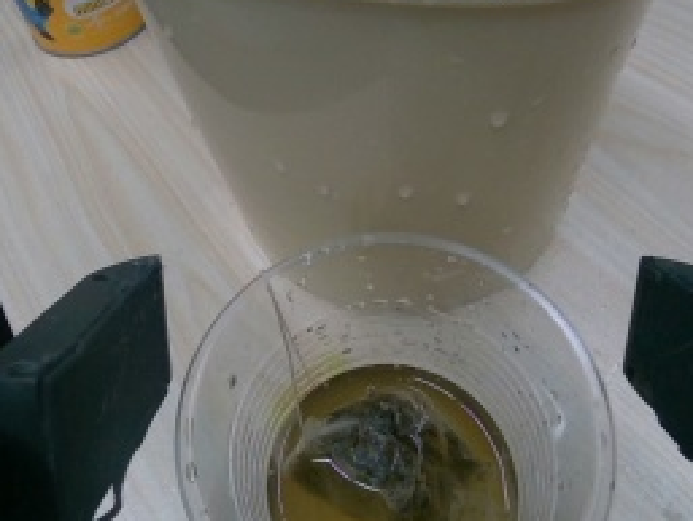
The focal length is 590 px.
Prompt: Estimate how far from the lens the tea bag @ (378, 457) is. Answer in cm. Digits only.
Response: 13.9

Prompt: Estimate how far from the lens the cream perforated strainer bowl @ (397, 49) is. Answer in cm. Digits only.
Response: 11.4

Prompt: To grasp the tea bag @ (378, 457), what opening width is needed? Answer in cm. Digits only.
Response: 3.7

